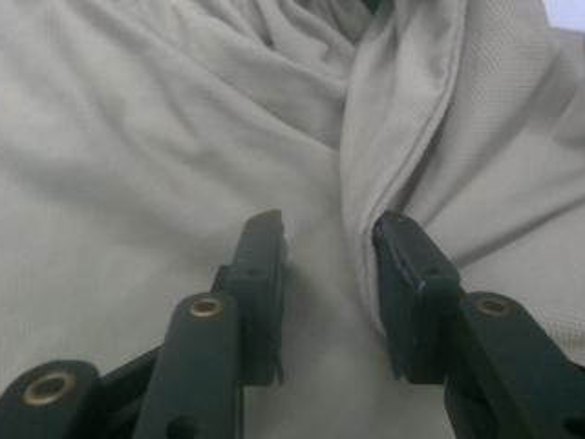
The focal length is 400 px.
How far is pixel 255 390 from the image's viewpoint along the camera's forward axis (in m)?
0.105

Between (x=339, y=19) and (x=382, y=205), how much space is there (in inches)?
3.60

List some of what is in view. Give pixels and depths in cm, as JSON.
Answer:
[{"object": "cloth", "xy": [83, 138], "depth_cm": 13.5}]

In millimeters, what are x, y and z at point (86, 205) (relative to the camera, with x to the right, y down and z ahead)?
(-65, -4, 124)

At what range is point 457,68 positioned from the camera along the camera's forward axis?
10.0cm

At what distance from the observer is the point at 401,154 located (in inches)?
3.74

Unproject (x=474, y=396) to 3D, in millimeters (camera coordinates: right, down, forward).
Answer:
(30, 29, 65)

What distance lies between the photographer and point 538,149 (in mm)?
113

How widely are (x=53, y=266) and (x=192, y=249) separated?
0.040 m

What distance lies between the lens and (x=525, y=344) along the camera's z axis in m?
0.059

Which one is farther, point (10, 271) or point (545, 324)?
point (10, 271)

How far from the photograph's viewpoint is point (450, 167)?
0.103m

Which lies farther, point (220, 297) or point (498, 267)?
point (498, 267)

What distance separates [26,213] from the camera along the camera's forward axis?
12.2 centimetres

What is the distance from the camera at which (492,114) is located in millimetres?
102

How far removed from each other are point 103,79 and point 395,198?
0.116 meters

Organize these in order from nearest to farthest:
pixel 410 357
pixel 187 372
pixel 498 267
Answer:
1. pixel 187 372
2. pixel 410 357
3. pixel 498 267

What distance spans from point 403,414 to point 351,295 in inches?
1.32
